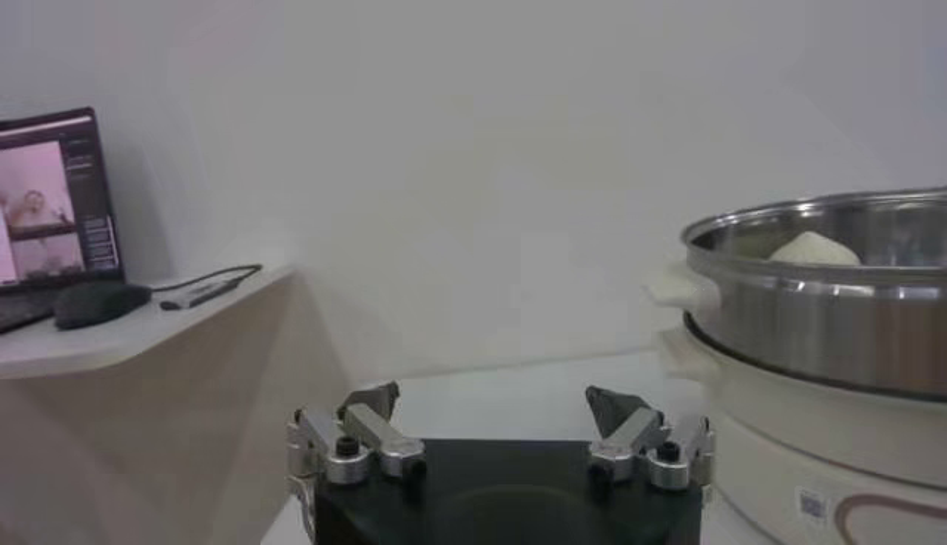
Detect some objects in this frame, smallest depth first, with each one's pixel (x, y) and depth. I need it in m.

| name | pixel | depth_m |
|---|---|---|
| white electric steamer pot | [826, 387] | 0.285 |
| white steamed bun | [808, 246] | 0.433 |
| black computer mouse | [88, 304] | 0.507 |
| black laptop | [58, 224] | 0.699 |

